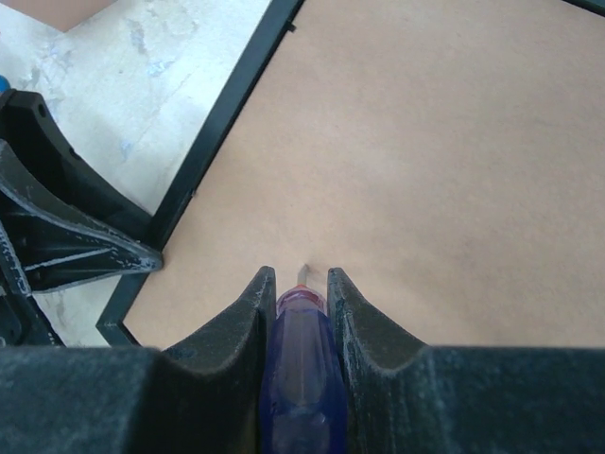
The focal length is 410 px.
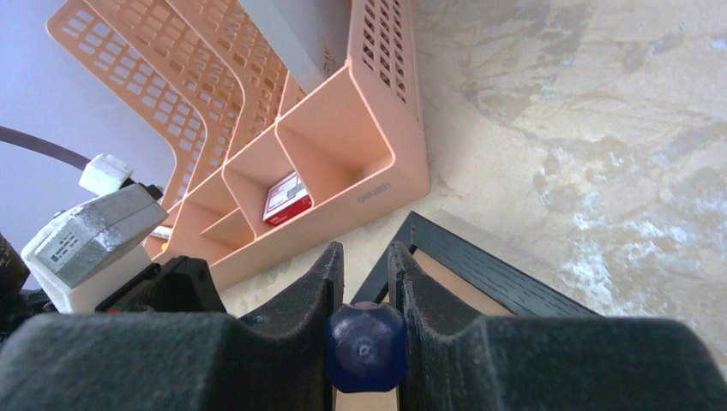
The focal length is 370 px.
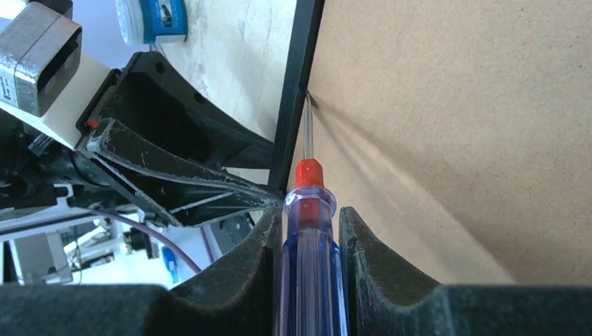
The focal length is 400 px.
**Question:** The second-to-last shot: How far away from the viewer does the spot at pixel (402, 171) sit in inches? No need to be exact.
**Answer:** 10 inches

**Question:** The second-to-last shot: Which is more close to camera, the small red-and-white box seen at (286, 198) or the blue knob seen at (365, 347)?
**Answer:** the blue knob

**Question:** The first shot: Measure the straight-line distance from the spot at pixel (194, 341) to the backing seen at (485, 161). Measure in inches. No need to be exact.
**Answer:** 7 inches

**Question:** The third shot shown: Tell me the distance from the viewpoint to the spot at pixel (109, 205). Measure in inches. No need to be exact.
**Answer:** 18 inches

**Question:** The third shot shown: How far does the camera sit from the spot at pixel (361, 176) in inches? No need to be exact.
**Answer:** 8 inches

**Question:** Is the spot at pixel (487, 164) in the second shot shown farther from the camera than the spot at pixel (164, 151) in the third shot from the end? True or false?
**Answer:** false

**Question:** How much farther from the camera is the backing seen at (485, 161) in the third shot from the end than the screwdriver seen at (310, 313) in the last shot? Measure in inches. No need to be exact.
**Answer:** 4 inches

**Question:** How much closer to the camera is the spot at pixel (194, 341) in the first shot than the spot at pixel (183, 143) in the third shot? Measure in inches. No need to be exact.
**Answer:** 8 inches

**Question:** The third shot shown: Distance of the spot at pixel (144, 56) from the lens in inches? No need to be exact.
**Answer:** 10 inches

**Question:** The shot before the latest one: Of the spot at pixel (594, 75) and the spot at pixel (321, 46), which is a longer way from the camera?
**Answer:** the spot at pixel (321, 46)

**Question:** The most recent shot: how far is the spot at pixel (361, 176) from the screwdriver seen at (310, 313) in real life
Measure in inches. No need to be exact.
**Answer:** 4 inches

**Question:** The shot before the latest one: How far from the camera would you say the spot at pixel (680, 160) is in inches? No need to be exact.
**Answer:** 7 inches

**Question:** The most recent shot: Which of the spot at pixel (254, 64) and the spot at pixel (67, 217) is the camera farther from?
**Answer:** the spot at pixel (67, 217)

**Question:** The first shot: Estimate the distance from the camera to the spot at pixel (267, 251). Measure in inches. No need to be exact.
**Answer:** 10 inches

